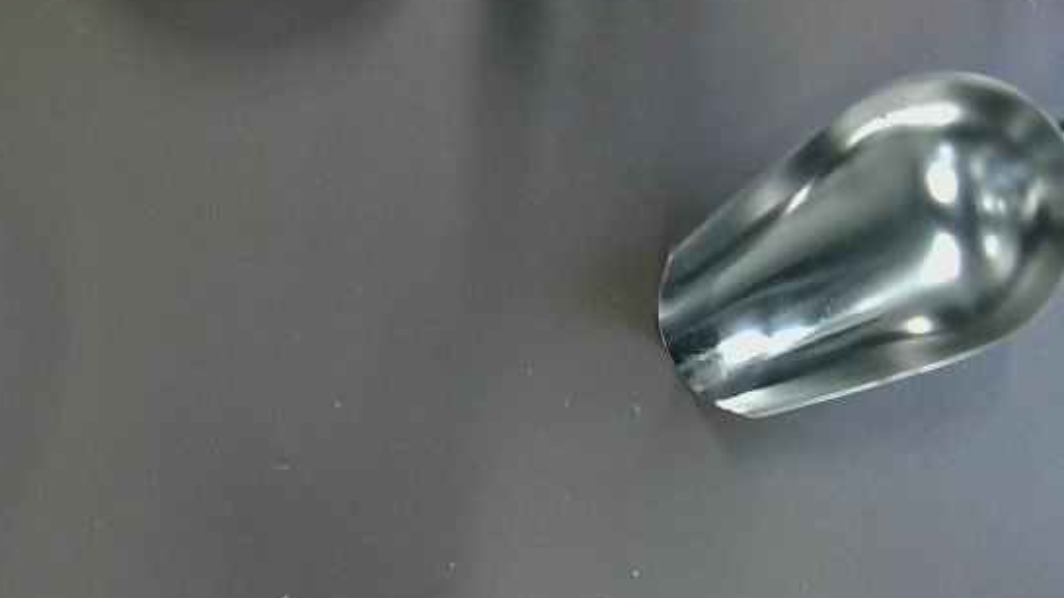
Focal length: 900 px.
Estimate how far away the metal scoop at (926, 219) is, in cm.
32.0
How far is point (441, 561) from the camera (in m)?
0.344
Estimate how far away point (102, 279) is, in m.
0.347
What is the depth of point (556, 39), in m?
0.354
